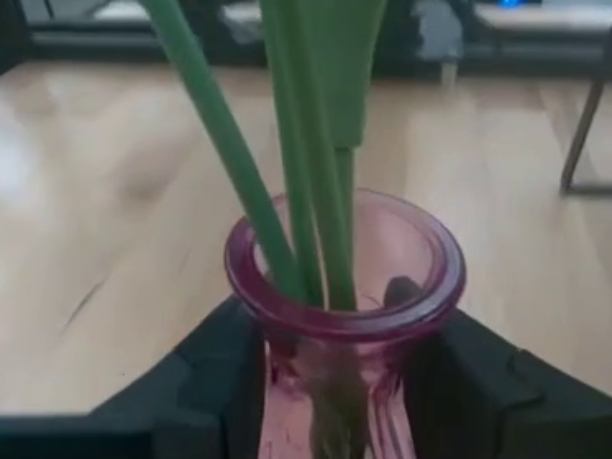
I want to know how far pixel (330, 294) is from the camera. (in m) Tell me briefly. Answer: The depth of pixel (330, 294) is 0.088 metres.
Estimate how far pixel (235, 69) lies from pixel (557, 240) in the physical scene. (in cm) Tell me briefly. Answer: A string stretched from pixel (557, 240) to pixel (235, 69) would measure 30.3 centimetres.
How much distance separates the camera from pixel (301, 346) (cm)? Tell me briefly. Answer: From the viewpoint of this photo, pixel (301, 346) is 8.1 centimetres away.
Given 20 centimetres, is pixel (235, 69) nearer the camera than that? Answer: No.
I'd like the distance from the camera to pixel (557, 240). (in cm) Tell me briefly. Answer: Pixel (557, 240) sits 27.7 centimetres from the camera.
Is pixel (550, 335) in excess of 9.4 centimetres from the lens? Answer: Yes.
